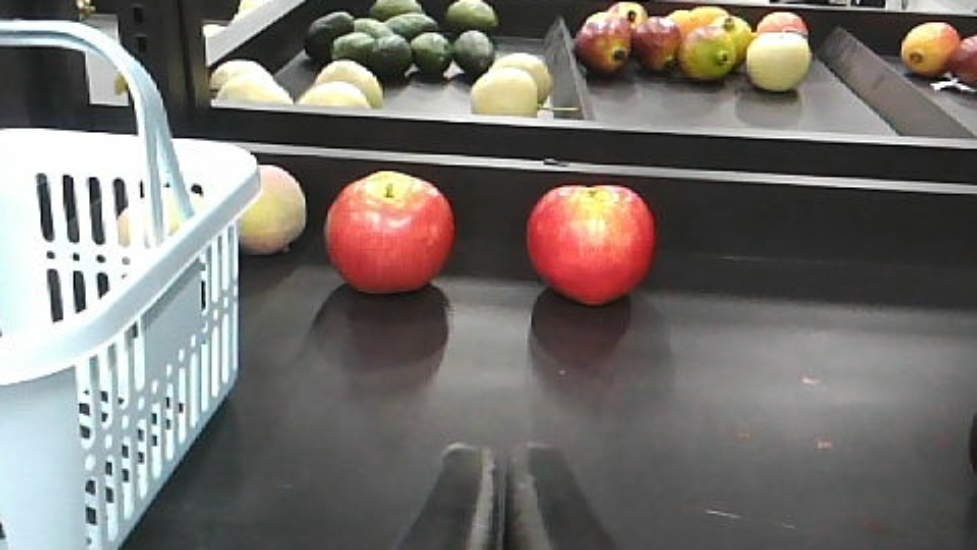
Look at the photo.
Q1. Gripper needs to go left or right to reach the basket @ x=45, y=337?
A1. Left.

Q2. Would a 20 inches advance of the TCP along its approach vector fall short of the basket @ x=45, y=337? True or false?
A2. False.

